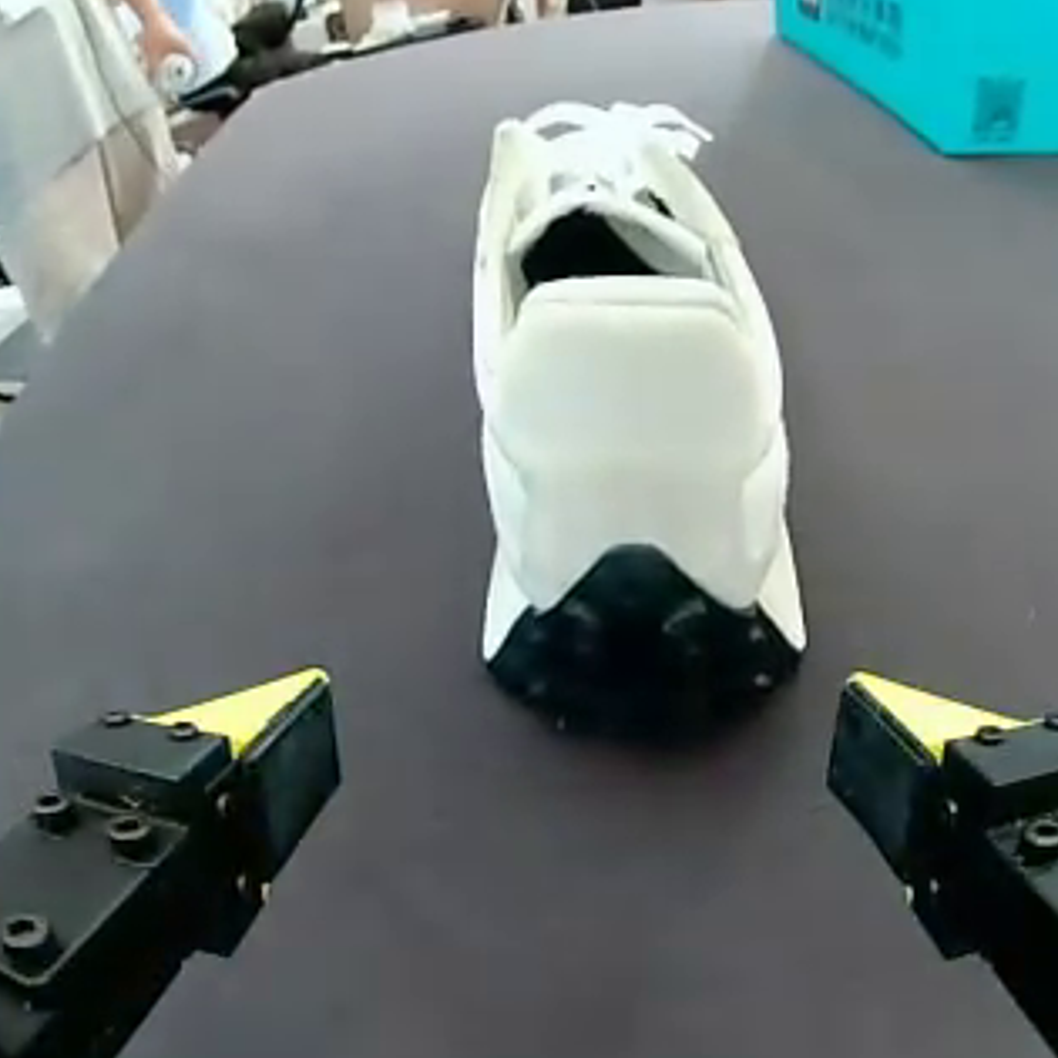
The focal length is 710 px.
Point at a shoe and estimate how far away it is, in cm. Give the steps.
Position in the image: (623, 414)
Opposite edges: (481, 426), (783, 416)
Apparent size = √((783 − 481)² + (426 − 416)²) = 302 px
Physical size ≈ 5.5 cm
Depth = focal length × physical size / apparent size = 710 × 5.5 / 302 = 12.9 cm
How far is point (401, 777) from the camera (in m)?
0.179
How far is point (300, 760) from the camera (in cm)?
9.4
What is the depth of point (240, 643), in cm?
21.5
